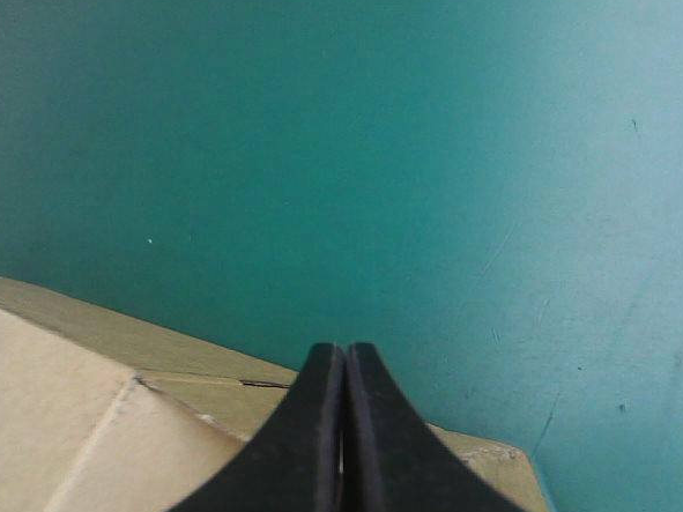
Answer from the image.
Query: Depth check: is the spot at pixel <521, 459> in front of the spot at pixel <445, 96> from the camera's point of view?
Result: Yes.
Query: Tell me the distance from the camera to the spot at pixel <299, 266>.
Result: Somewhere near 0.436 m.
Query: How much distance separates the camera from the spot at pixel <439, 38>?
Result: 0.436 m or so.
